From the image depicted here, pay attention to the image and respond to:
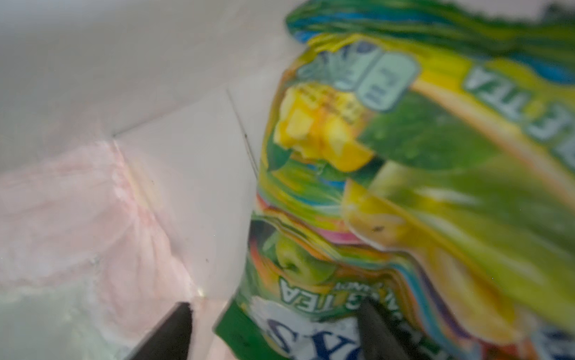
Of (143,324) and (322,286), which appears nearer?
(322,286)

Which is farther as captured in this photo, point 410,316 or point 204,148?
point 204,148

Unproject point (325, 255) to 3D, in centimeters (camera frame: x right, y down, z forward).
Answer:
(1.1, 2.1, 7.3)

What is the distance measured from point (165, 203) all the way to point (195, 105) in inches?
2.37

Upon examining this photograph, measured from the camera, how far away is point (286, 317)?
0.302ft

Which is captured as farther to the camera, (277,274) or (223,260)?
(223,260)

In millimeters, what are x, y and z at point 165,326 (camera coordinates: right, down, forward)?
(-39, 44, 74)

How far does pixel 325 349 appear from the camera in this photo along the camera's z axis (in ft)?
0.29

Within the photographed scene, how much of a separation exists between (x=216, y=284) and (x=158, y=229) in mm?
47

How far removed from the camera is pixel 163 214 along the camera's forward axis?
0.14m

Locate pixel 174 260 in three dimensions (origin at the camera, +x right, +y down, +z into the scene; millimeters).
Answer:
(-70, 46, 143)

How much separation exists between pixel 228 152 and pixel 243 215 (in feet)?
0.10

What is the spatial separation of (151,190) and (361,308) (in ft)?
0.42

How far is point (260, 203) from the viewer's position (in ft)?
0.27

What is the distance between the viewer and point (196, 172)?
0.12 metres

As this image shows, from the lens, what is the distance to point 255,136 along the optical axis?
10.7cm

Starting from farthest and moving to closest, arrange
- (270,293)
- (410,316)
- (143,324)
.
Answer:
(143,324) → (270,293) → (410,316)

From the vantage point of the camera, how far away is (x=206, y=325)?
0.14 m

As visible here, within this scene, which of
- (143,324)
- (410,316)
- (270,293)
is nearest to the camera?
(410,316)

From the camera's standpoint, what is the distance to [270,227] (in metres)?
0.08

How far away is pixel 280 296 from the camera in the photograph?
0.09 metres

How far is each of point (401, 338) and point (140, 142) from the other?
0.486ft
